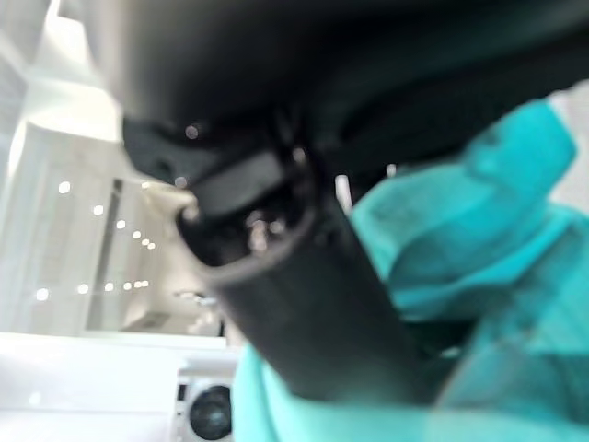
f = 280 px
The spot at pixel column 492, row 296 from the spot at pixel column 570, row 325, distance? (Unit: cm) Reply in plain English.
The segment joining the spot at pixel column 492, row 296 and the spot at pixel column 570, row 325 has a length of 1.8 cm.
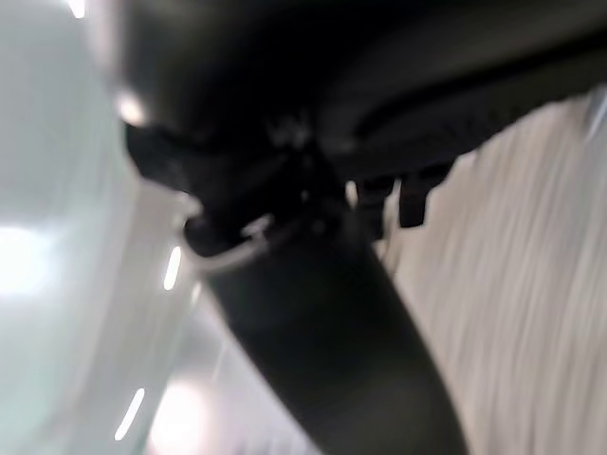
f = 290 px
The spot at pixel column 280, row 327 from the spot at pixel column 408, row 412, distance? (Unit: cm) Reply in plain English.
The segment joining the spot at pixel column 280, row 327 and the spot at pixel column 408, row 412 has a length of 4.0 cm.
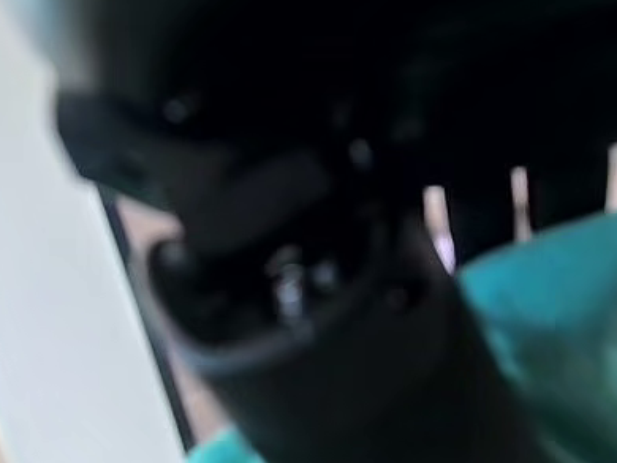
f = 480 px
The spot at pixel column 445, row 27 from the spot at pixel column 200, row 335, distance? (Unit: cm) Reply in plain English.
The segment joining the spot at pixel column 445, row 27 and the spot at pixel column 200, row 335 has a length of 4.6 cm.
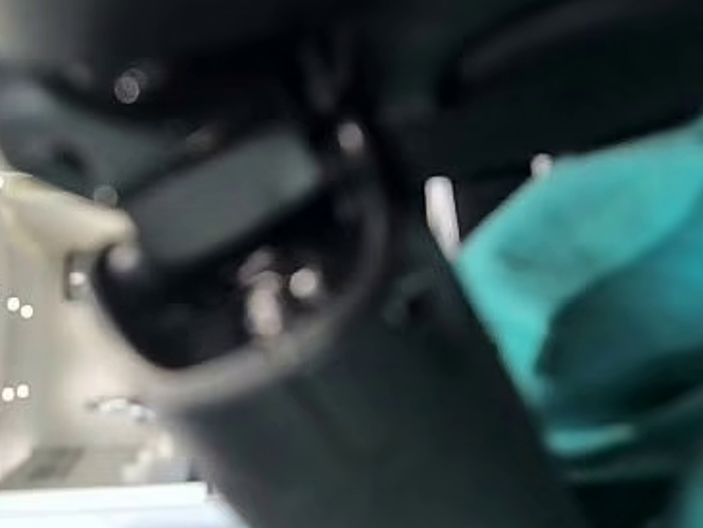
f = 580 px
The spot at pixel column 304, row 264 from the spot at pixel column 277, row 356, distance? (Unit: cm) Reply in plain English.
The segment joining the spot at pixel column 304, row 264 and the spot at pixel column 277, row 356 has a length of 1.1 cm.
